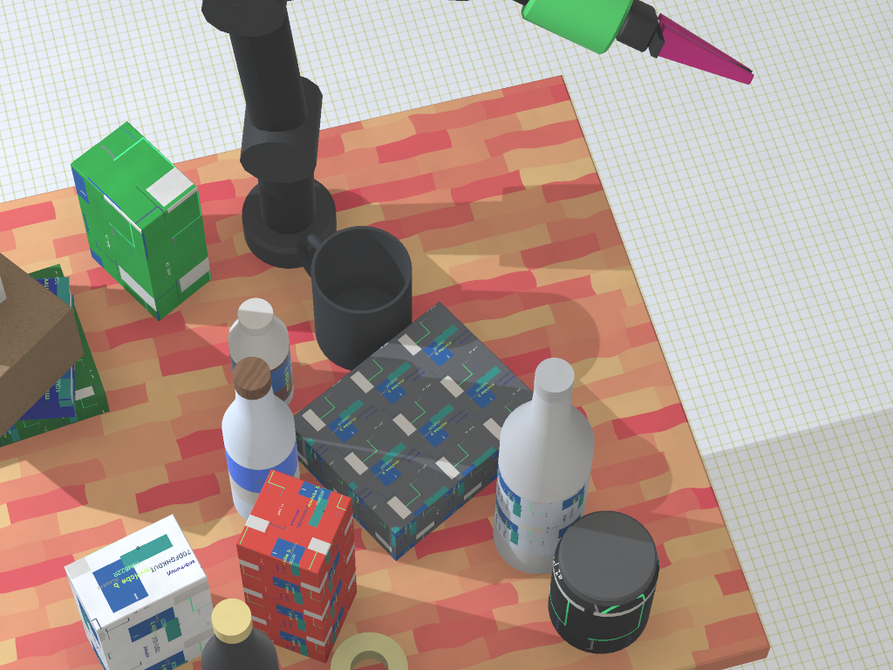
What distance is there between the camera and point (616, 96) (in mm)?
3154

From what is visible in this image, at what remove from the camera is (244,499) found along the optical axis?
6.807 ft

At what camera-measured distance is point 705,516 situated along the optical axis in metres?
2.123

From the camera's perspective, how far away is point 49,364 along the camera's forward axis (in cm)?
206.6

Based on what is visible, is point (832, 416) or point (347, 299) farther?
point (832, 416)

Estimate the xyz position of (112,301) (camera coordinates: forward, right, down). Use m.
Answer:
(2.217, -0.304, -0.031)

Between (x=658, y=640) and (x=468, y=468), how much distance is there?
0.715 ft

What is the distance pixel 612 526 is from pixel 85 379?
1.614ft

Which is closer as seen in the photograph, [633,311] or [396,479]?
[396,479]

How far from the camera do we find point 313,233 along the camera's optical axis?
7.260 feet

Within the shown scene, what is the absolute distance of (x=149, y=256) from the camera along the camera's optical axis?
2107 millimetres

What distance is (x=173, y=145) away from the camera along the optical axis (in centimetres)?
311.1

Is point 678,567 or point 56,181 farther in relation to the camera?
point 56,181

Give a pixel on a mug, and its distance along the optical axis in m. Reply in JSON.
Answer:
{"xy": [357, 284], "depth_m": 2.217}

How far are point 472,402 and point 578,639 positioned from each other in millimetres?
226

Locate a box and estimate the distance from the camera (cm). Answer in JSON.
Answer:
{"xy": [144, 599], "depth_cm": 191.5}

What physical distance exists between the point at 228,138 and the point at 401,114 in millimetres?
835

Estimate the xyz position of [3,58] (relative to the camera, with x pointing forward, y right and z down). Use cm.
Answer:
(317.0, -57.8, -36.0)

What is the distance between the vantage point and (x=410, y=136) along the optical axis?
2.305 meters
